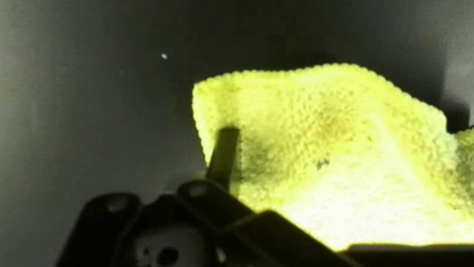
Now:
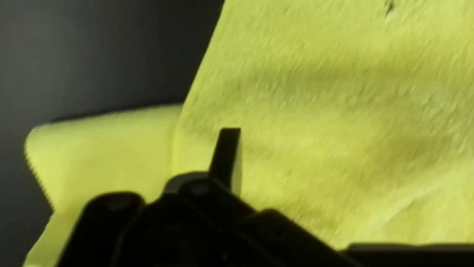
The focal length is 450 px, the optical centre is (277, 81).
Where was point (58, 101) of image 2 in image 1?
out of view
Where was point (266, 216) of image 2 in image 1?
on the gripper
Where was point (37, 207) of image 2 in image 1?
out of view
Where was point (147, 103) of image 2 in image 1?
out of view
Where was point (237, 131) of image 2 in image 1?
on the gripper
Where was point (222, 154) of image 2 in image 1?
on the gripper
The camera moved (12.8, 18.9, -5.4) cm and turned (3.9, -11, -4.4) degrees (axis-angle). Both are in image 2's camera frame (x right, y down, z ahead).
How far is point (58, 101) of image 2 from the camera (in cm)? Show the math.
In image 1: out of view, so can't triangulate
Depth by eye ≈ 25.7 cm
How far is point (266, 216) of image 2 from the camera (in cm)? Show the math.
In image 1: it moves with the camera, so can't triangulate
Depth by eye ≈ 9.7 cm
